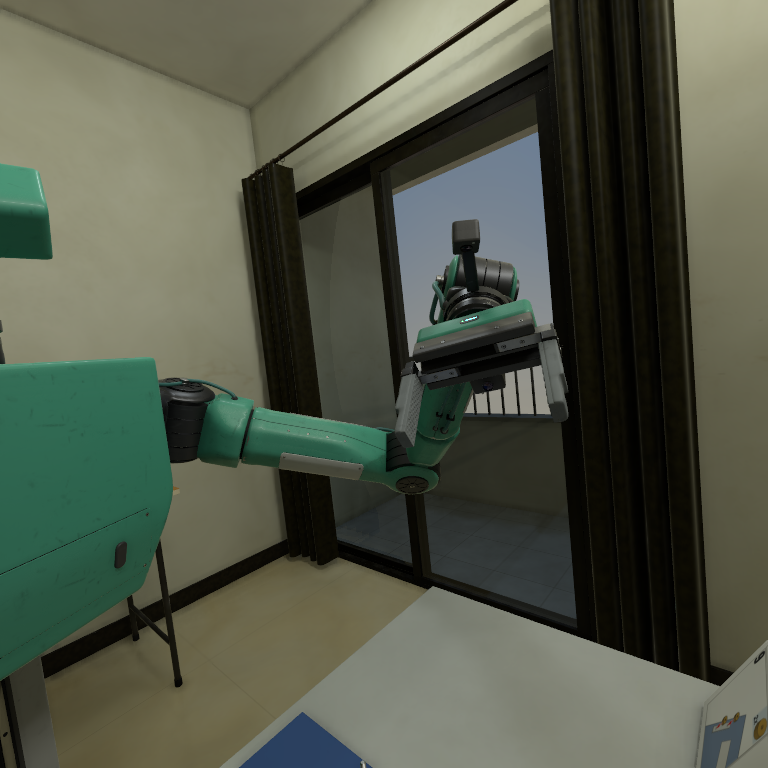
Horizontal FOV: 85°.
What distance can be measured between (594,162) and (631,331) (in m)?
0.50

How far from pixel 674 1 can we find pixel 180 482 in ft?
8.56

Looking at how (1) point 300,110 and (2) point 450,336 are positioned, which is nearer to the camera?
(2) point 450,336

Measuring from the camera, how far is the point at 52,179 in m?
1.78

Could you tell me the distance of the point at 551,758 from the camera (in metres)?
0.38

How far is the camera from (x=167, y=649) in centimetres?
179.5

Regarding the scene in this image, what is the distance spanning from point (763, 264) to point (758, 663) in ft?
3.81

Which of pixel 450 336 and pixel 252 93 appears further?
pixel 252 93

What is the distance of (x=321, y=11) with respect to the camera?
185.1cm

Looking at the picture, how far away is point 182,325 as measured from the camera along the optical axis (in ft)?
7.09

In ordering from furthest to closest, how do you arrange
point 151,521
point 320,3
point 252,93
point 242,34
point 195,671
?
point 252,93, point 242,34, point 320,3, point 195,671, point 151,521

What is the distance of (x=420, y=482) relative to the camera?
711 mm

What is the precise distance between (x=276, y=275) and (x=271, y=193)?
0.42 metres

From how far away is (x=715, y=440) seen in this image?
1.22 metres

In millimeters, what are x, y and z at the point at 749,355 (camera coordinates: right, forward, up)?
(1009, 1151, 79)

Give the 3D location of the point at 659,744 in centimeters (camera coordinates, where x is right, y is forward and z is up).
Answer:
(25.1, 38.0, -32.8)

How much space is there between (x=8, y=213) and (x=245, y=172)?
2.38 metres

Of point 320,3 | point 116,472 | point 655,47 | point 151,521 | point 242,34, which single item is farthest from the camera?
point 242,34

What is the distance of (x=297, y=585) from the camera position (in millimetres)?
2199

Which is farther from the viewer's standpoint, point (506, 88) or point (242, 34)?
point (242, 34)

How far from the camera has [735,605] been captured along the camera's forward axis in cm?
124.1

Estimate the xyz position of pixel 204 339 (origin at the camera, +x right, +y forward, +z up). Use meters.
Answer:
(-0.967, 2.245, 0.240)

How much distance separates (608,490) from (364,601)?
1.26m
